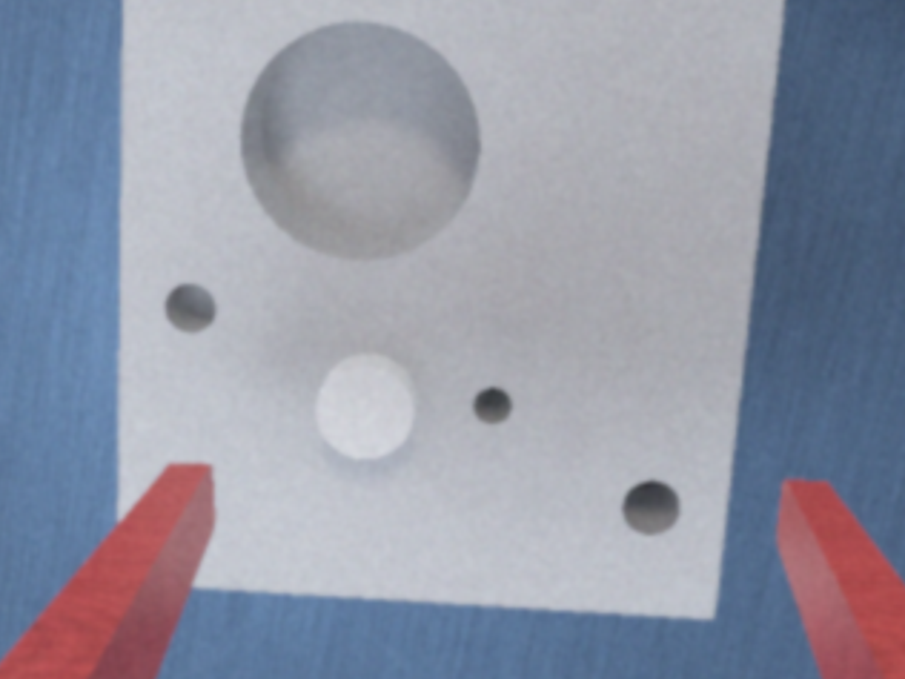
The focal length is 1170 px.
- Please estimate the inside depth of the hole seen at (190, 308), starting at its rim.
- 9 millimetres
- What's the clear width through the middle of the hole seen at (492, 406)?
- 6 millimetres
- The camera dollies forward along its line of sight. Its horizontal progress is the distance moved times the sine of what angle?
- 17°
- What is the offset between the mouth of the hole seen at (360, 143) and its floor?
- 17 millimetres
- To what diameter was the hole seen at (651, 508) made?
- 10 millimetres
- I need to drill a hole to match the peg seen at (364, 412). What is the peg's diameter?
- 15 millimetres
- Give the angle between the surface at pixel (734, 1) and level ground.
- 0°
